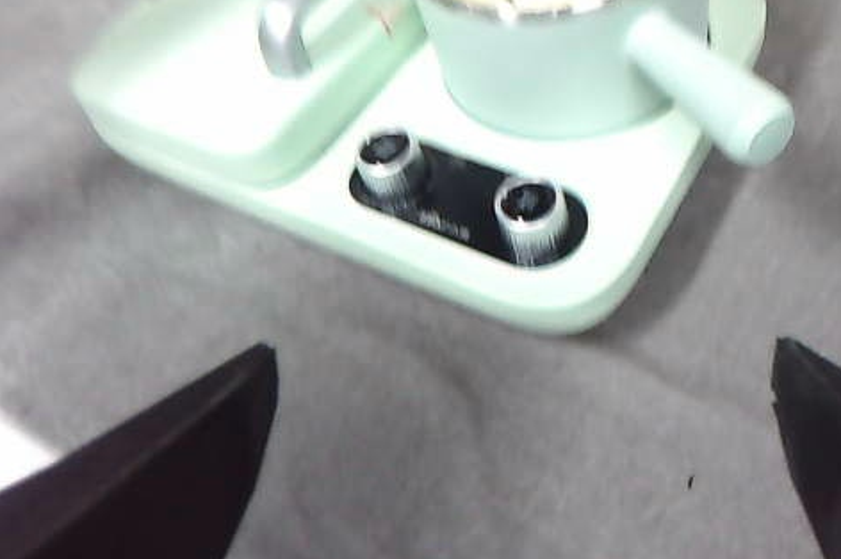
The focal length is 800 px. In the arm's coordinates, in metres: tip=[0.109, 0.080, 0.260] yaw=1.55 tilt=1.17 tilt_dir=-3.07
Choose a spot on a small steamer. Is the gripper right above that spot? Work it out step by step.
Small steamer: pixel (537, 68)
Where the gripper would land: below the picture
Error right in the picture ≈ -0.021 m
Error up in the picture ≈ 0.236 m
Picture right, in the arm's axes = (cos(yaw), sin(yaw)) = (cos(1.55), sin(1.55)) = (0.021, 1.000)
Picture up, in the arm's axes = (-sin(yaw), cos(yaw)) = (-1.000, 0.021)
Move = error right × picture right + error up × picture up = -0.021 × (0.021, 1.000) + 0.236 × (-1.000, 0.021) = (-0.236, -0.016) m
Target = tip + move = (0.109, 0.080) + (-0.236, -0.016) = (-0.127, 0.064) m
Distance to move = √((-0.236)² + (-0.016)²) = 0.237 m
Lined up (within 0.02 m)? 0.237 ≥ 0.02, so no
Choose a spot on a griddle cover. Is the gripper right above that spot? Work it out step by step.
Griddle cover: pixel (223, 34)
Where the gripper would land: below the picture
Error right in the picture ≈ -0.206 m
Error up in the picture ≈ 0.322 m
Picture right, in the arm's axes = (cos(yaw), sin(yaw)) = (cos(1.55), sin(1.55)) = (0.021, 1.000)
Picture up, in the arm's axes = (-sin(yaw), cos(yaw)) = (-1.000, 0.021)
Move = error right × picture right + error up × picture up = -0.206 × (0.021, 1.000) + 0.322 × (-1.000, 0.021) = (-0.326, -0.199) m
Target = tip + move = (0.109, 0.080) + (-0.326, -0.199) = (-0.217, -0.119) m
Distance to move = √((-0.326)² + (-0.199)²) = 0.382 m
Lined up (within 0.02 m)? 0.382 ≥ 0.02, so no
